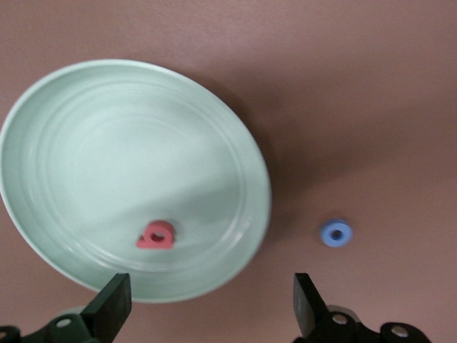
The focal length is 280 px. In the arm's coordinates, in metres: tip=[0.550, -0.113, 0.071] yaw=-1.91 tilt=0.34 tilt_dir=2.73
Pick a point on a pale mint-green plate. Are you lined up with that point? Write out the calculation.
Pale mint-green plate: pixel (116, 146)
Spot straight below the gripper: (219, 214)
Gap right in the image ≈ -0.076 m
Gap up in the image ≈ 0.060 m
Image right, in the arm's axes = (cos(yaw), sin(yaw)) = (cos(-1.91), sin(-1.91)) = (-0.333, -0.943)
Image up, in the arm's axes = (-sin(yaw), cos(yaw)) = (0.943, -0.333)
Move = gap right × image right + gap up × image up = -0.076 × (-0.333, -0.943) + 0.060 × (0.943, -0.333) = (0.082, 0.052) m
New position = tip + move = (0.550, -0.113) + (0.082, 0.052) = (0.632, -0.061) m
Distance to move = √(0.082² + 0.052²) = 0.097 m
Lined up (within 0.02 m)? 0.097 ≥ 0.02, so no
